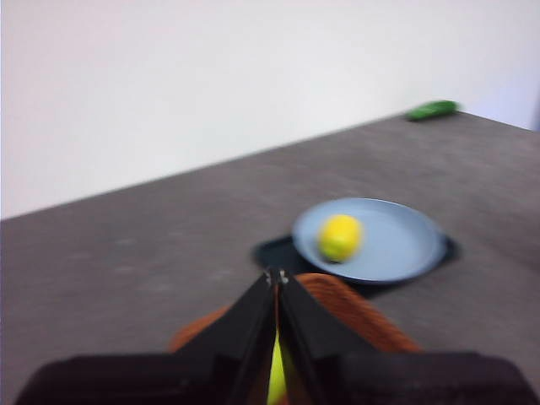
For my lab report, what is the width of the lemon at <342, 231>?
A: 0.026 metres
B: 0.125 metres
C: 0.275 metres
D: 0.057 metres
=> D
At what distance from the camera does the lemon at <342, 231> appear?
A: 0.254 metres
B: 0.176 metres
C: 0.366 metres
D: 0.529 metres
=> D
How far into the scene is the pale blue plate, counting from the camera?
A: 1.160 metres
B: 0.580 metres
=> B
